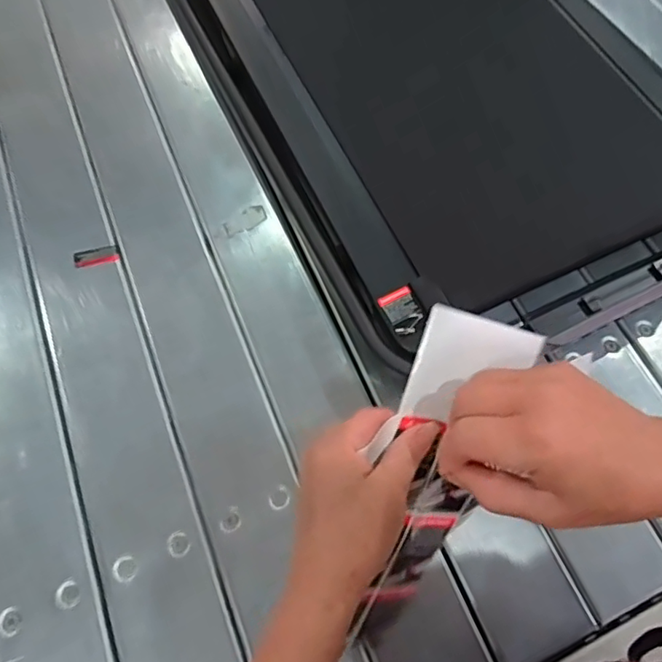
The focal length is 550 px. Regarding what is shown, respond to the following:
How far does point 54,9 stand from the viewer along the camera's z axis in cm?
92.3

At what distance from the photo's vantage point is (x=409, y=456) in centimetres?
31.4

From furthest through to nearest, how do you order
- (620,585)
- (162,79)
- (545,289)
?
(162,79), (545,289), (620,585)

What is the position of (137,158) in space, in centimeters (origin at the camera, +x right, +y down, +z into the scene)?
(-25.6, -23.2, 77.3)

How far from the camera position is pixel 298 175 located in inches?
25.89

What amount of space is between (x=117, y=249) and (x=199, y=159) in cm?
16.7

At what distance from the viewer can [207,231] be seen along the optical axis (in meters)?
0.71

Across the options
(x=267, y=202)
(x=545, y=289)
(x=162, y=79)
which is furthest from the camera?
(x=162, y=79)

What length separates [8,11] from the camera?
929 millimetres

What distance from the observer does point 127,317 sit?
0.67 m

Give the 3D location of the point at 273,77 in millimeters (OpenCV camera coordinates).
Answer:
(-70, -325, 716)

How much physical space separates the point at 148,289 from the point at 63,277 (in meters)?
0.10

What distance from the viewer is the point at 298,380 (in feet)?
1.98

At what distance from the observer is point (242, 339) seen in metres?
0.64

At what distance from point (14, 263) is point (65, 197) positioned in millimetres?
105

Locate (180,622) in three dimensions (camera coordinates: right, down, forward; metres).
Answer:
(-0.132, 0.262, 0.522)

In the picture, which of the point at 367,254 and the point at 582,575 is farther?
the point at 367,254

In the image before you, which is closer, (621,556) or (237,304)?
(621,556)

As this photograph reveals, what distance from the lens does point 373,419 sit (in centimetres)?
31.6

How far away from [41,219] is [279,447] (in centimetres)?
43.2

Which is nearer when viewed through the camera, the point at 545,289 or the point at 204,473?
the point at 204,473

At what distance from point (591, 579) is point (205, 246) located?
55.7cm

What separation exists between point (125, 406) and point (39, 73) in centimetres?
56.1
